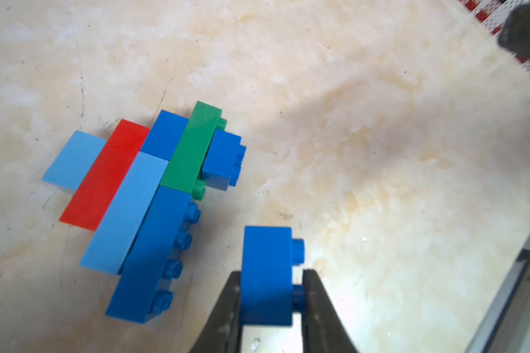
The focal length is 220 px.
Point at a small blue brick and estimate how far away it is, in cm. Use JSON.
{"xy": [66, 172], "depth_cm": 12.7}
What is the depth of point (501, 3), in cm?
43.3
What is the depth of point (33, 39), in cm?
18.2
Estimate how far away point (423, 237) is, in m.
0.21
